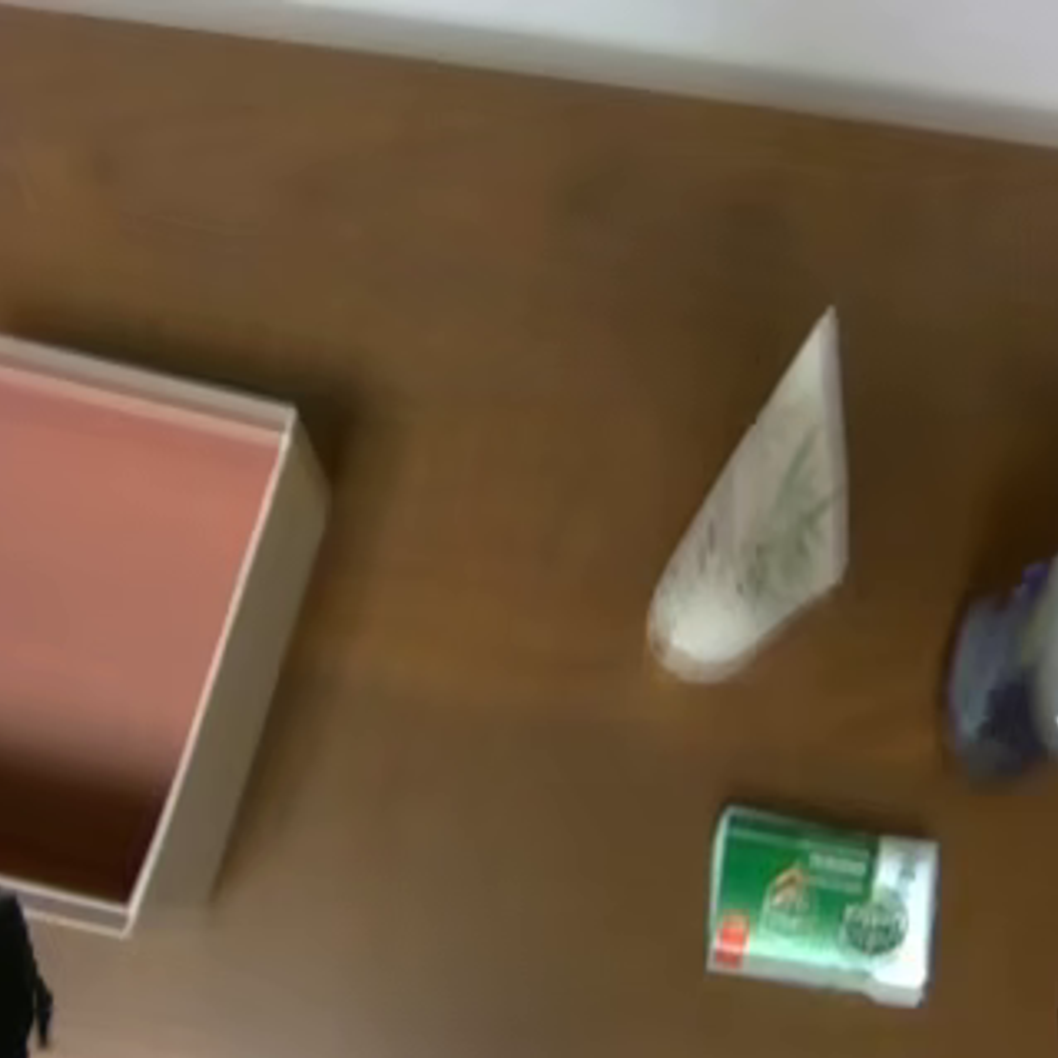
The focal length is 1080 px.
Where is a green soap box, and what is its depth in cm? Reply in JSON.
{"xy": [820, 907], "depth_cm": 42.4}
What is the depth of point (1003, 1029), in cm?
43.9
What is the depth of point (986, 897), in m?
0.454
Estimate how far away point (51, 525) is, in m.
0.488
